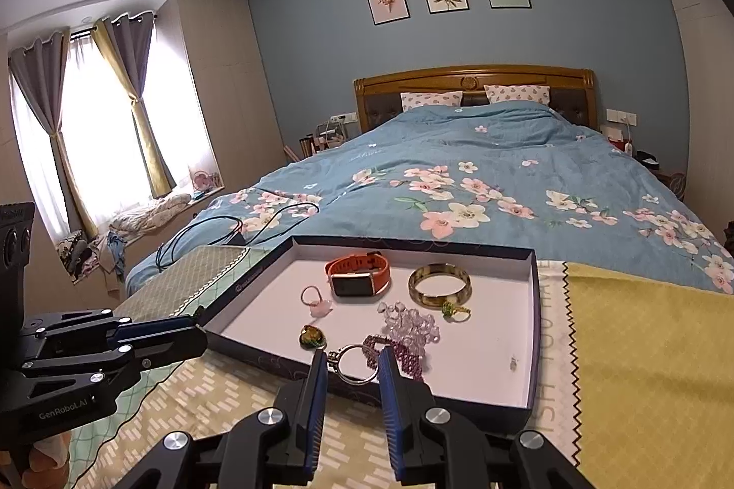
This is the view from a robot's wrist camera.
**The orange smartwatch width? Tell me briefly.**
About 6.3 cm.

**How far is the orange smartwatch near (356, 275) away from the green pendant near (311, 339)? Tell me briefly.**
Straight line: 7.8 cm.

**Please tell me the depth of the orange smartwatch as seen from the camera. Tell me briefly.**
Roughly 30.4 cm from the viewpoint.

